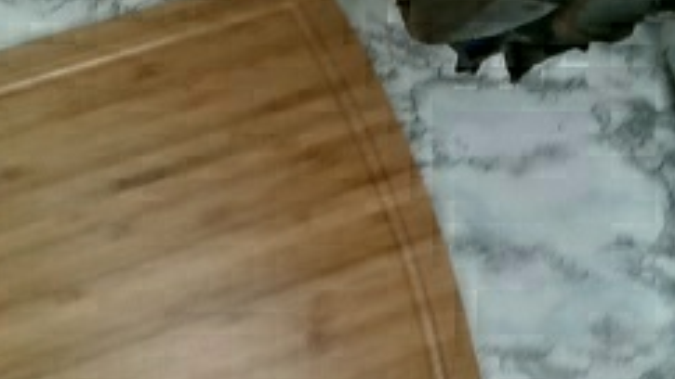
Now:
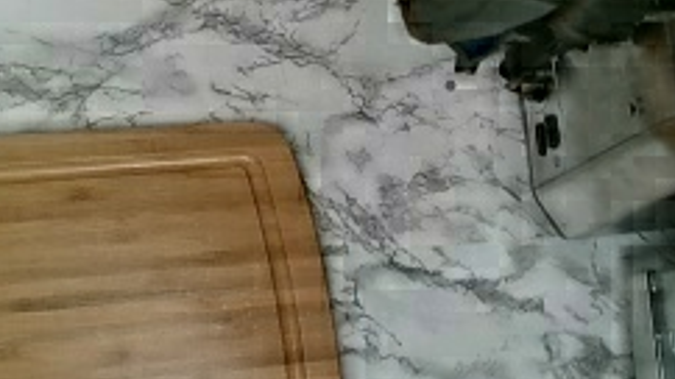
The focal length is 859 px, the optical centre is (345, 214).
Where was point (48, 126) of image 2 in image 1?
[92, 21]
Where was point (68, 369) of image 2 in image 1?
[177, 233]
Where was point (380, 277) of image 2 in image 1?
[433, 91]
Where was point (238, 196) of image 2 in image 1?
[290, 41]
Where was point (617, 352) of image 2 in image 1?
[661, 106]
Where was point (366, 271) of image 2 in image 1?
[420, 89]
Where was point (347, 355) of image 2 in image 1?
[422, 168]
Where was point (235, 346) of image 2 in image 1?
[323, 178]
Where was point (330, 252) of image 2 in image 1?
[383, 78]
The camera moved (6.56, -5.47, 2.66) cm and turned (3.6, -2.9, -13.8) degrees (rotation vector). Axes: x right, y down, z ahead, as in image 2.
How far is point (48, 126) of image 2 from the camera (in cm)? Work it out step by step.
Same point in image 1: (92, 21)
Lens distortion: small
Corrected for the turn = (92, 21) rotated by (-3.6, 2.9, 13.8) degrees = (187, 30)
Disparity in x = 187 - 48 = 139 px
Pixels from centre = 187 - 345 = -158 px
Depth = (focal length * move right - pixels from centre * move ahead) / disparity = (859 * 6.56 - (-158) * 2.66) / 139 = (5635.04 - (-420.28)) / 139 = 6055.32 / 139 = 43.6 cm
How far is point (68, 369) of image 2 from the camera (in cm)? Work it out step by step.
Same point in image 1: (177, 233)
Lens distortion: small
Corrected for the turn = (177, 233) rotated by (-3.6, 2.9, 13.8) degrees = (215, 251)
Disparity in x = 215 - 68 = 147 px
Pixels from centre = 215 - 345 = -130 px
Depth = (focal length * move right - pixels from centre * move ahead) / disparity = (859 * 6.56 - (-130) * 2.66) / 147 = (5635.04 - (-345.8)) / 147 = 5980.84 / 147 = 40.7 cm
